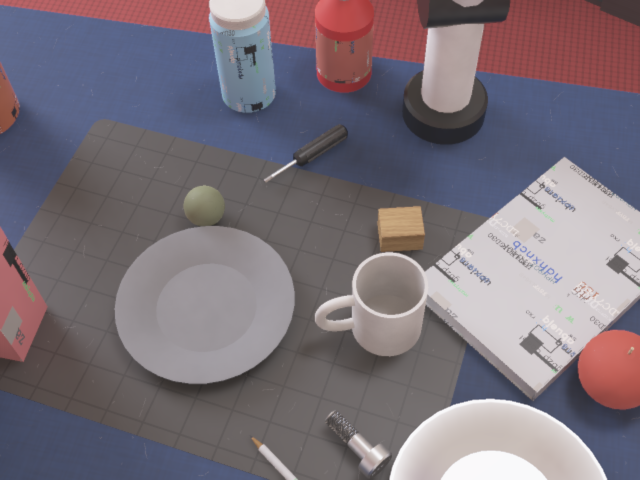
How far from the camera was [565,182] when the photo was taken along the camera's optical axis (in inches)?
35.59

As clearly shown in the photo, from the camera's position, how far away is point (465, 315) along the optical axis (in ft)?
2.69

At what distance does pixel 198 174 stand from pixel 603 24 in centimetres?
163.4

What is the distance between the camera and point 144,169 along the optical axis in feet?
3.12

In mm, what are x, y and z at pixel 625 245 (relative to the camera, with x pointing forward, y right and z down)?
(860, 306, 6)

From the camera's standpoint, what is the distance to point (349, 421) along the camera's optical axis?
2.578 ft

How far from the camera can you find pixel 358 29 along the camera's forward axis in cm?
93.2

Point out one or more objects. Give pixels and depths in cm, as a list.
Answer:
- screwdriver (315,148): 94.0 cm
- mug (382,294): 85.2 cm

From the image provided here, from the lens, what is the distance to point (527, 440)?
762 mm

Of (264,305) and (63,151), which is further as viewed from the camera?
(63,151)

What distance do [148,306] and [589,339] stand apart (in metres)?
0.42

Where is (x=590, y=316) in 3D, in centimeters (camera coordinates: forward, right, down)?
(81.7, 25.7, 7.3)

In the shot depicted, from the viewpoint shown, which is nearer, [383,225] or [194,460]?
[194,460]

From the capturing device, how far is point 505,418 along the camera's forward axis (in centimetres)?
76.7

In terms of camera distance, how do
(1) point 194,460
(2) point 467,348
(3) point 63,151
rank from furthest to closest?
(3) point 63,151 → (2) point 467,348 → (1) point 194,460

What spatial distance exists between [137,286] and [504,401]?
371 millimetres

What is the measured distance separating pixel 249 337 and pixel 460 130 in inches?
12.93

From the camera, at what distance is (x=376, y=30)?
2.24 meters
